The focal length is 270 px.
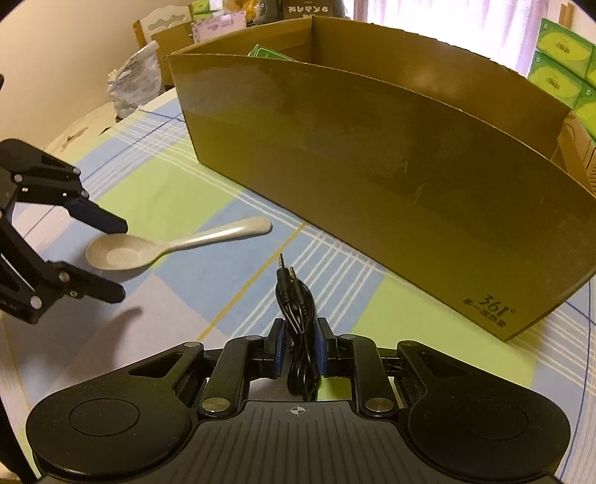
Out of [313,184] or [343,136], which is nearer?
[343,136]

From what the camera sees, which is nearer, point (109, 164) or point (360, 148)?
point (360, 148)

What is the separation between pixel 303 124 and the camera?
14.8 cm

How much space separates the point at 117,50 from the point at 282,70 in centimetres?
163.9

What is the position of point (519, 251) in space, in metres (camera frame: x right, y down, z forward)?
(0.111, -0.002, 0.106)

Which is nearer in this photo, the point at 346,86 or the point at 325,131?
the point at 346,86

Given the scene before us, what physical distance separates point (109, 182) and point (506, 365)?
1.377 ft

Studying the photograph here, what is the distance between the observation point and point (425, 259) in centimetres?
15.9

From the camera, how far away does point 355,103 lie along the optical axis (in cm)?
11.6

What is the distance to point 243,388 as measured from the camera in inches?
2.57

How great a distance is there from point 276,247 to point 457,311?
14.0 cm

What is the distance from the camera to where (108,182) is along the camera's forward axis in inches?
10.38

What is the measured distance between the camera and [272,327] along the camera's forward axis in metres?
0.112

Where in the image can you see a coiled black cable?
(298, 317)

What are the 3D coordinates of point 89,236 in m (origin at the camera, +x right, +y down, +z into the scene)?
(-0.206, -0.019, 0.217)

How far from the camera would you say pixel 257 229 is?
213mm

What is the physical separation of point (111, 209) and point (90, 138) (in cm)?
105.4

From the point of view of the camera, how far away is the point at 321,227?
21.0cm
